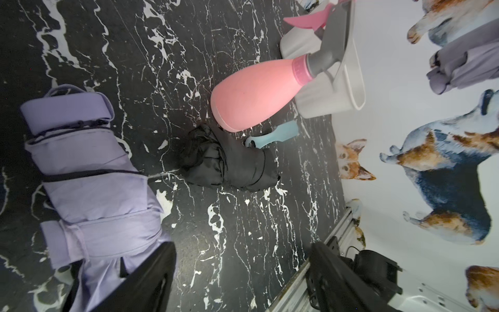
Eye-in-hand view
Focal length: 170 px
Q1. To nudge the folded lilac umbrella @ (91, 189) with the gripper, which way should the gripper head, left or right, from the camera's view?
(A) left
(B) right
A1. (A) left

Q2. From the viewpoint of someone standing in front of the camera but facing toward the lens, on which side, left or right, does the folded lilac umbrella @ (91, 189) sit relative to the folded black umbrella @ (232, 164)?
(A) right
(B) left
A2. (A) right

